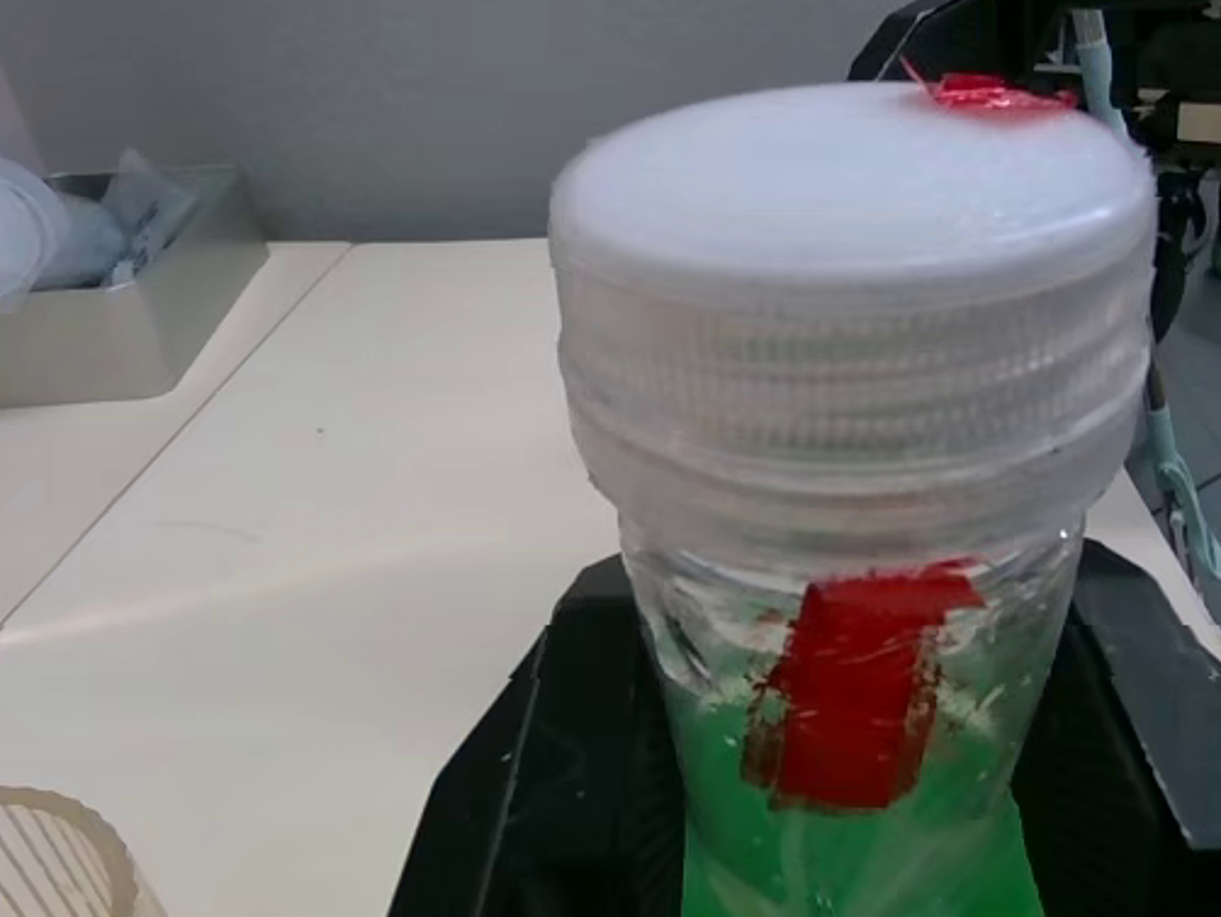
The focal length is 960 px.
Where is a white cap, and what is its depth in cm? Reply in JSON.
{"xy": [857, 373], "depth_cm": 5.0}
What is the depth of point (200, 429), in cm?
41.2
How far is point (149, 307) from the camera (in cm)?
42.1
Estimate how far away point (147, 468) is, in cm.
38.7
